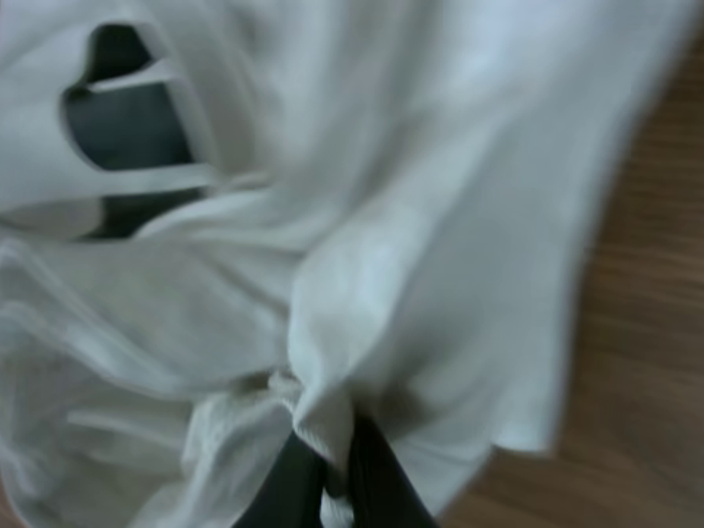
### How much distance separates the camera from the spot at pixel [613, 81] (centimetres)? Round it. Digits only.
12

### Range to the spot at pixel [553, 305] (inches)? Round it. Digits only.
5

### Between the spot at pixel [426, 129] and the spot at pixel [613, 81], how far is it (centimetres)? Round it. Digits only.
5

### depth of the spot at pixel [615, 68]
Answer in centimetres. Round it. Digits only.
12

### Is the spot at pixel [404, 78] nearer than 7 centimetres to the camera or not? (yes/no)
No

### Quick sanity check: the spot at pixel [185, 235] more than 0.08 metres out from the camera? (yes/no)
Yes

